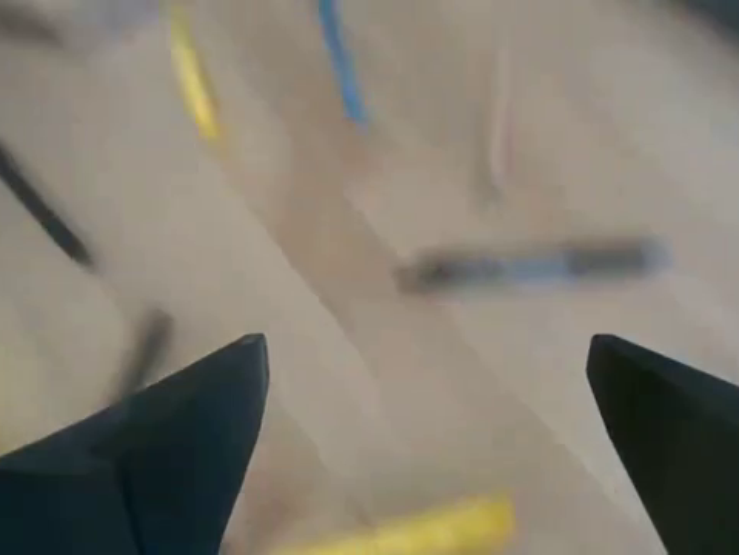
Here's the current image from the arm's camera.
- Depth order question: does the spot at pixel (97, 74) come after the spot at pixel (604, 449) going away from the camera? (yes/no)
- Yes
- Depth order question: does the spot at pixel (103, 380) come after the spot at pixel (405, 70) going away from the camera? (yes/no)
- No
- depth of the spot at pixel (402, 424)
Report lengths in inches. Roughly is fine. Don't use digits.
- Ten inches
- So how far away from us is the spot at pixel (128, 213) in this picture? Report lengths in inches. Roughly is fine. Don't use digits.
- Twelve inches
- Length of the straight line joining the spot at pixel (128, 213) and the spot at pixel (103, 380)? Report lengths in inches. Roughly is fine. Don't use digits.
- Four inches
